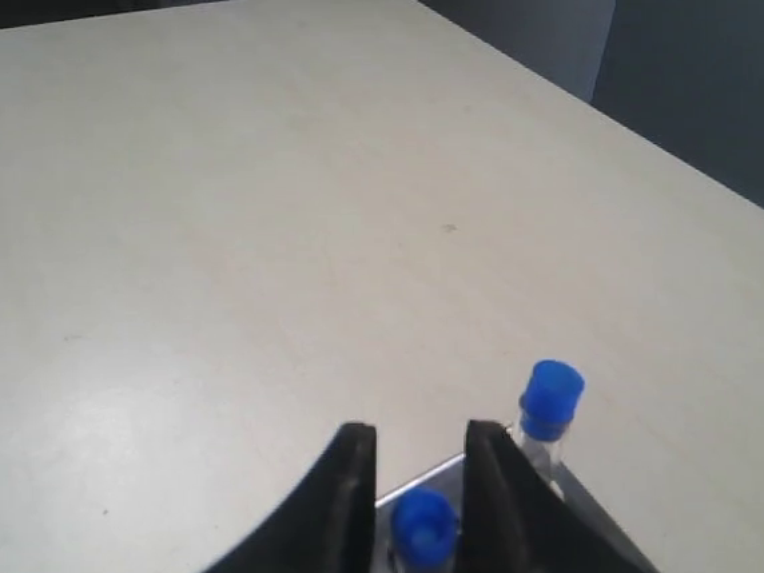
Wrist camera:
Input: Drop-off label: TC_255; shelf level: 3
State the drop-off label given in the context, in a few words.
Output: TC_255
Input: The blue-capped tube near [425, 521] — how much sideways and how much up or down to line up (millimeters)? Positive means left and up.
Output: +0, -6
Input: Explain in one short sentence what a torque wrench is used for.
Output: A torque wrench is used to tighten bolts or nuts to a specific torque.
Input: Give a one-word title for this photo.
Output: Tubes
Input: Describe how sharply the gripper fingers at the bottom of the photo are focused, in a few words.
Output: Blurry and out of focus
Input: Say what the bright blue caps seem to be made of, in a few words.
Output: Apparently plastic
